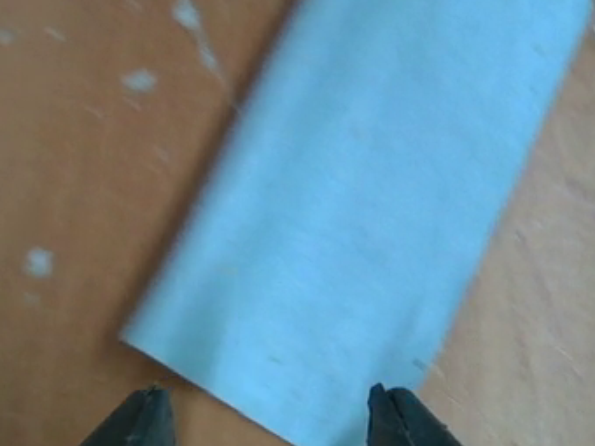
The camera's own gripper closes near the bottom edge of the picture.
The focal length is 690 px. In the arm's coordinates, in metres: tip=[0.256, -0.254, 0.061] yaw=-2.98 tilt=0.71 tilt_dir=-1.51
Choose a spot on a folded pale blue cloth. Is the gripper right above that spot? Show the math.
Folded pale blue cloth: at (371, 128)
Going straight down, the gripper lands at: (249, 412)
Offset right in the picture ~ 0.030 m
Offset up in the picture ~ 0.065 m
Picture right, in the arm's axes = (cos(yaw), sin(yaw)) = (cos(-2.98), sin(-2.98)) = (-0.987, -0.161)
Picture up, in the arm's axes = (-sin(yaw), cos(yaw)) = (0.161, -0.987)
Move = offset right * picture right + offset up * picture up = 0.030 * (-0.987, -0.161) + 0.065 * (0.161, -0.987) = (-0.019, -0.069) m
Target = tip + move = (0.256, -0.254) + (-0.019, -0.069) = (0.237, -0.323) m
Distance to move = sqrt((-0.019)**2 + (-0.069)**2) = 0.072 m
Lined up (within 0.02 m)? 0.072 >= 0.02, so no
